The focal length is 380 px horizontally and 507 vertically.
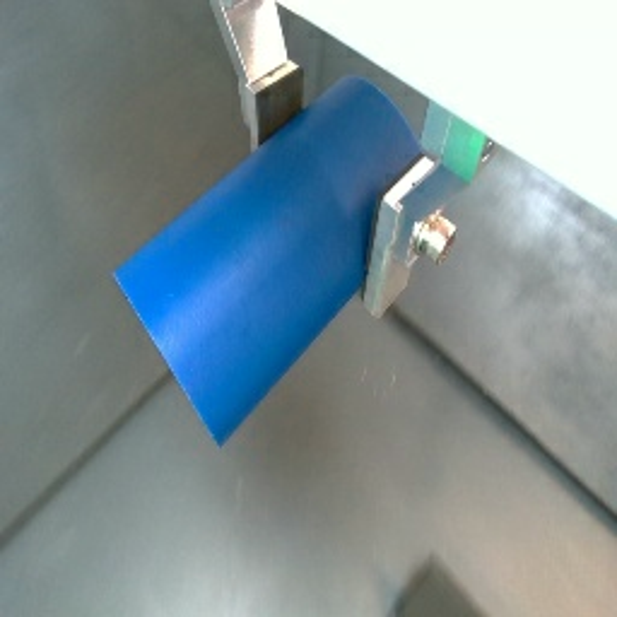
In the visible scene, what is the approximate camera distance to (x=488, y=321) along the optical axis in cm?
30.0

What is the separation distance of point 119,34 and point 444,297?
0.934ft

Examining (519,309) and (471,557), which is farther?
(519,309)

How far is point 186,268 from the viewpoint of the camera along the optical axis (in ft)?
0.388

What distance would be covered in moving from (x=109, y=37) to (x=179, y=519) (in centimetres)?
25.1

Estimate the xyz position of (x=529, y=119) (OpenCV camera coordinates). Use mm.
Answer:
(38, -24, 63)

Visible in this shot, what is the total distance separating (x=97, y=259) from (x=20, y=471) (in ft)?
0.376

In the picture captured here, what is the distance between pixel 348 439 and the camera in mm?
289

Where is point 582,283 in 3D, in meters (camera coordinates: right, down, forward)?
(0.206, -0.015, 0.274)

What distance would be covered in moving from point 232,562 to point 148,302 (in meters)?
0.185

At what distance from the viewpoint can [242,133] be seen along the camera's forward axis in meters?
0.315

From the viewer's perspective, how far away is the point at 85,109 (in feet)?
0.816

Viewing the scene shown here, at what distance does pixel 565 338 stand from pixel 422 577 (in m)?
0.170

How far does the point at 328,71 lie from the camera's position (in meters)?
0.355

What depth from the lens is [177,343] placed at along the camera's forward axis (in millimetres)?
112

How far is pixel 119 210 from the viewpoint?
26.5cm

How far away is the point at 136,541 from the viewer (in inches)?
9.84

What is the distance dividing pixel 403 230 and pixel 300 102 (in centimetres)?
6.9

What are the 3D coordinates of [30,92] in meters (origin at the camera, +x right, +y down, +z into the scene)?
(-0.167, -0.101, 0.231)

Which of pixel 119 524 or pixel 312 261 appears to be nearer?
pixel 312 261

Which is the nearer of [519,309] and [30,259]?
[30,259]

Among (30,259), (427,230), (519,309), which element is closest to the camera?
(427,230)

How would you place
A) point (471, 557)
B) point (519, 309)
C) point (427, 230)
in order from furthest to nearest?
point (519, 309), point (471, 557), point (427, 230)
